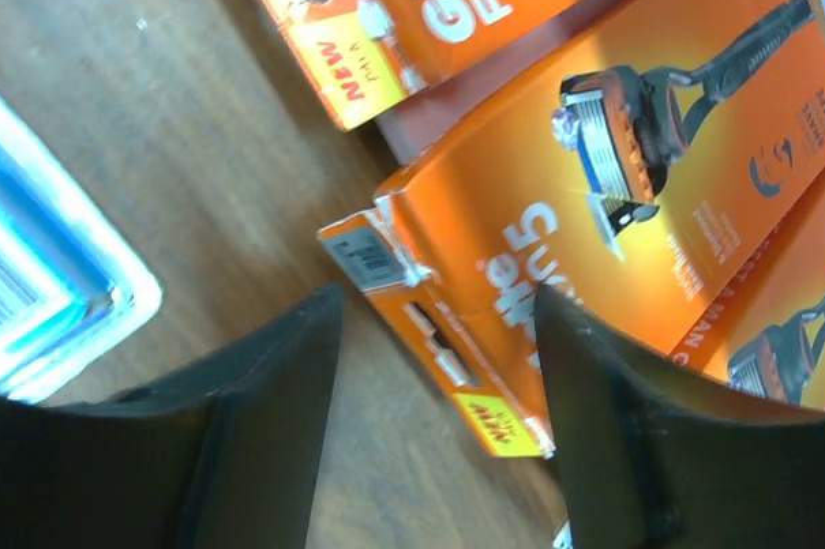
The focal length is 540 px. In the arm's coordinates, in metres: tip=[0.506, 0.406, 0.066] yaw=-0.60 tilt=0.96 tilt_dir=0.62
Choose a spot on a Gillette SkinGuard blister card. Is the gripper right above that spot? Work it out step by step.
Gillette SkinGuard blister card: at (74, 290)
Spot straight below the gripper: (436, 294)
Gap right in the image: about -0.089 m
Gap up in the image: about 0.002 m
Image right, in the arm's axes = (cos(yaw), sin(yaw)) = (cos(-0.60), sin(-0.60)) = (0.825, -0.565)
Image up, in the arm's axes = (-sin(yaw), cos(yaw)) = (0.565, 0.825)
Move = gap right * image right + gap up * image up = -0.089 * (0.825, -0.565) + 0.002 * (0.565, 0.825) = (-0.072, 0.052) m
Target = tip + move = (0.506, 0.406) + (-0.072, 0.052) = (0.434, 0.458) m
Length of the move = sqrt((-0.072)^2 + 0.052^2) = 0.089 m
Lined up (within 0.02 m)? 0.089 >= 0.02, so no
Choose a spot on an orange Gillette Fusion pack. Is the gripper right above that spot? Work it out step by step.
Orange Gillette Fusion pack: at (623, 175)
Spot straight below the gripper: (436, 294)
Gap right in the image: about 0.053 m
Gap up in the image: about 0.034 m
Image right, in the arm's axes = (cos(yaw), sin(yaw)) = (cos(-0.60), sin(-0.60)) = (0.825, -0.565)
Image up, in the arm's axes = (-sin(yaw), cos(yaw)) = (0.565, 0.825)
Move = gap right * image right + gap up * image up = 0.053 * (0.825, -0.565) + 0.034 * (0.565, 0.825) = (0.063, -0.002) m
Target = tip + move = (0.506, 0.406) + (0.063, -0.002) = (0.569, 0.404) m
Length of the move = sqrt(0.063^2 + (-0.002)^2) = 0.063 m
Lined up (within 0.02 m)? 0.063 >= 0.02, so no
